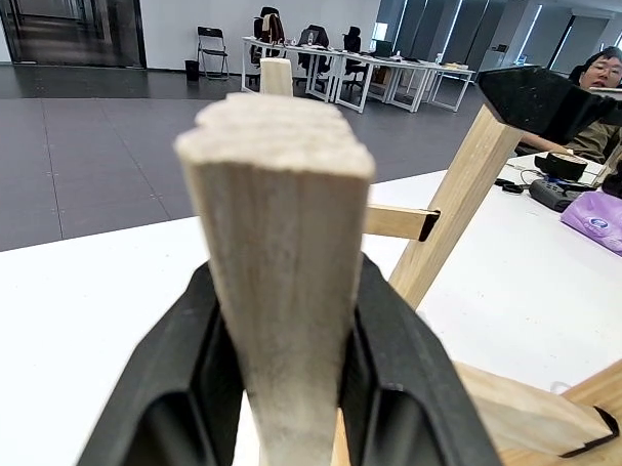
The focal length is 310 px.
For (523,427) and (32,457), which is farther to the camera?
(32,457)

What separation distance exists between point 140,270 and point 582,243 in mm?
766

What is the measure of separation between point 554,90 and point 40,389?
1.245 ft

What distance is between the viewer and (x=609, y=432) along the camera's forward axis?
0.13 meters

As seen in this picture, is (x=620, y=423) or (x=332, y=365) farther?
(x=620, y=423)

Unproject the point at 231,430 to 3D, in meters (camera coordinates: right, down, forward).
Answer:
(-0.017, 0.043, 0.065)

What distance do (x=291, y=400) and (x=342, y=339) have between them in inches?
0.95

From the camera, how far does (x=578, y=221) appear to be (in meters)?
0.65

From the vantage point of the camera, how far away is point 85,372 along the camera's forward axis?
246 millimetres

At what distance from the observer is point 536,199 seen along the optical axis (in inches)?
30.81

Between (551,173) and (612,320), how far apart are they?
0.62 metres

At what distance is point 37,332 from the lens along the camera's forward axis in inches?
10.60

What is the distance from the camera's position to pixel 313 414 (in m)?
0.07

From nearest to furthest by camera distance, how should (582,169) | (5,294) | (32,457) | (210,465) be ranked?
(210,465) → (32,457) → (5,294) → (582,169)

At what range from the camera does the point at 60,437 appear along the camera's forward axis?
0.20 meters

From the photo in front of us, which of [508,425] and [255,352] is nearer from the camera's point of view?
[255,352]

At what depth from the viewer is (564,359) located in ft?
1.09

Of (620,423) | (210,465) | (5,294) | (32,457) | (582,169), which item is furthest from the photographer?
(582,169)

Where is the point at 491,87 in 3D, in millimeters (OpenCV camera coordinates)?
(86, -69, 152)

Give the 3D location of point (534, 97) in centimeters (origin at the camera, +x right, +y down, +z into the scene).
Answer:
(10.6, -6.4, 15.1)

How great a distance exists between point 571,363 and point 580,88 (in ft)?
1.04

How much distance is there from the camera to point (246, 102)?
0.06 meters

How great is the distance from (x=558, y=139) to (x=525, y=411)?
5.09 inches
